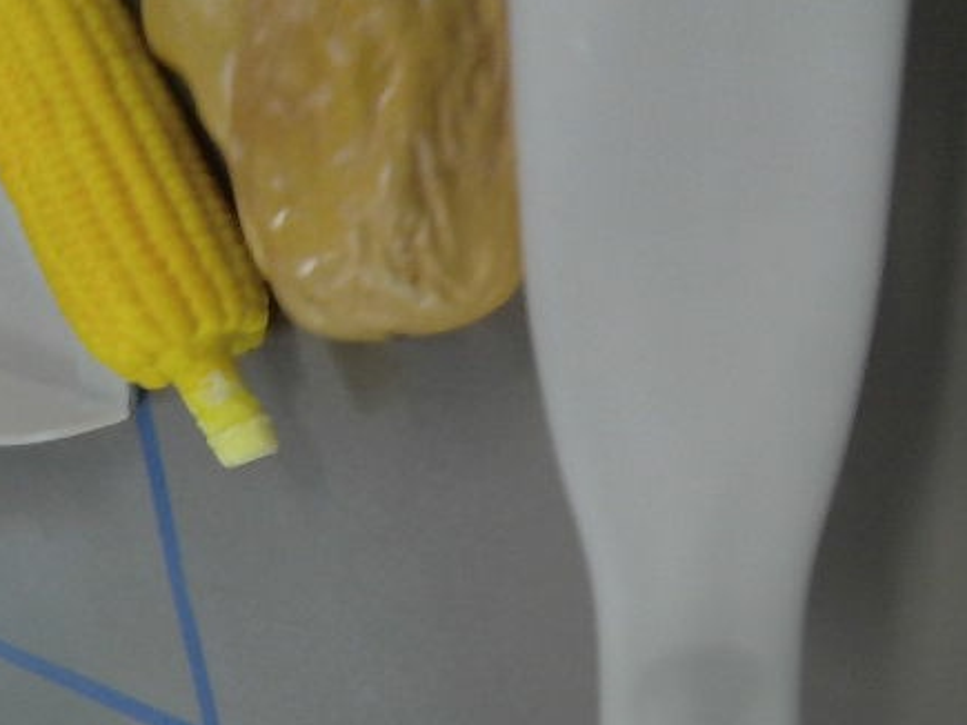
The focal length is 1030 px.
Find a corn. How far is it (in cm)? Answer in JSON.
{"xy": [125, 216], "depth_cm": 24.6}
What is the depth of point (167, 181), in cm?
25.0
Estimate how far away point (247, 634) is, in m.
0.348
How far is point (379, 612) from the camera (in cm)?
30.2
